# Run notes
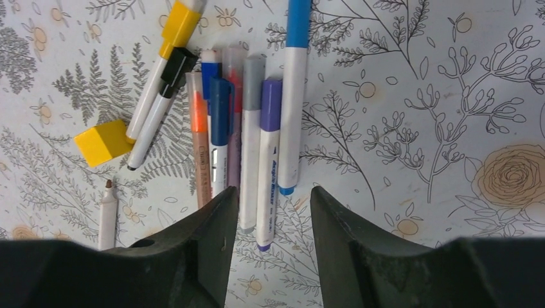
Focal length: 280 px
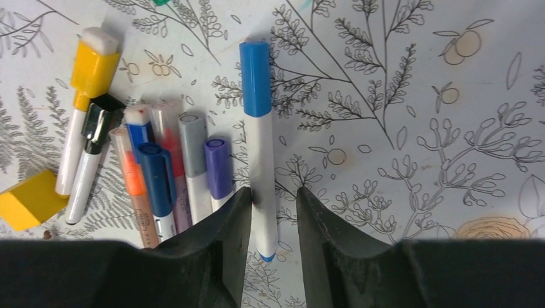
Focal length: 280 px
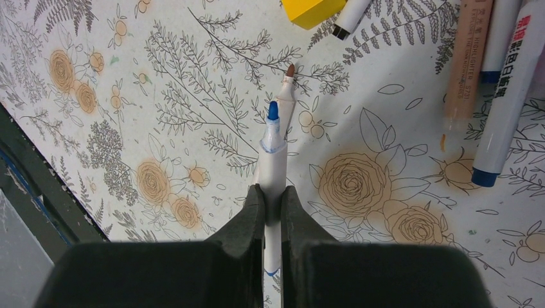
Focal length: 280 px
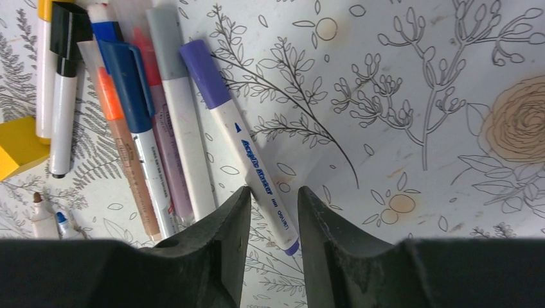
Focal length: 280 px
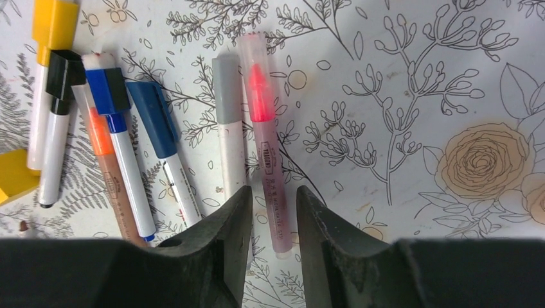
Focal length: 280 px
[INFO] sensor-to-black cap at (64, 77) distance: 0.141 m
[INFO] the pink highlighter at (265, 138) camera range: 0.139 m
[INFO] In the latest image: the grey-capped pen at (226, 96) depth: 0.139 m
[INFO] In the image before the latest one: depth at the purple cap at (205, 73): 0.127 m
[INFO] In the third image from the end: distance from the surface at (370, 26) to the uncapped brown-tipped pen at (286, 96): 0.057 m
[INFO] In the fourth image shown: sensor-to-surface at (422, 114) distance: 0.124 m
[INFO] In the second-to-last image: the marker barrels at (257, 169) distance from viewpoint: 0.148 m
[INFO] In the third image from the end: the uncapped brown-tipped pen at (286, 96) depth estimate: 0.163 m
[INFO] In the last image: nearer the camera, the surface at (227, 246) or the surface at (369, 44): the surface at (227, 246)
